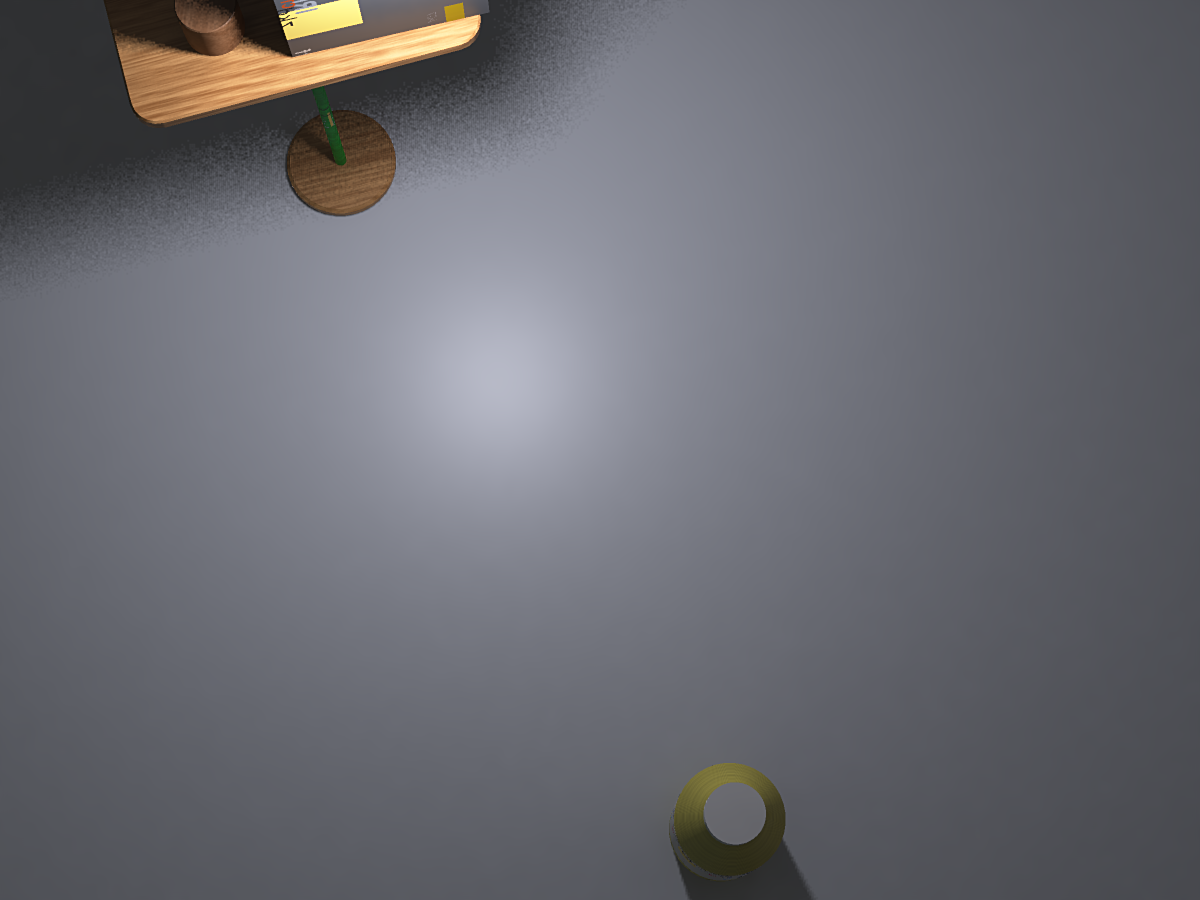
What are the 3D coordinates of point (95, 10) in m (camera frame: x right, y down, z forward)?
(-0.297, -0.259, 1.390)

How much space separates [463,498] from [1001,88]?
0.396m

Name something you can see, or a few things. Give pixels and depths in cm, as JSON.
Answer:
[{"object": "bottle", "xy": [727, 822], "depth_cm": 114.9}]

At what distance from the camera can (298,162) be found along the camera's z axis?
136.2 cm

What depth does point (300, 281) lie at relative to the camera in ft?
4.446

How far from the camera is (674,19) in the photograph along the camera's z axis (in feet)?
4.559

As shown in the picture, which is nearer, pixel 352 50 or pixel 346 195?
pixel 352 50

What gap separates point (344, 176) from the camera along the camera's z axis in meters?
1.360

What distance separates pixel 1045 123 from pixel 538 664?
432 millimetres

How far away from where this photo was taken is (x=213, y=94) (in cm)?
112.2

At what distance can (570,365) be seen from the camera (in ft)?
4.413

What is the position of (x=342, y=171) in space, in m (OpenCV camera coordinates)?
(-0.148, -0.160, 1.361)

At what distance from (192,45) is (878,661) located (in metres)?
0.502

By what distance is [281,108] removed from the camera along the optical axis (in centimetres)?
137.7

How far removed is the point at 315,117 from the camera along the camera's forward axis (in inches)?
53.90

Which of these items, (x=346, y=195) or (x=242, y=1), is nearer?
(x=242, y=1)

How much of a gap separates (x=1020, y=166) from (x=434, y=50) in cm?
40.5

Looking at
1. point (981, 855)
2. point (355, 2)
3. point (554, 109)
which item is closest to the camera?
point (355, 2)
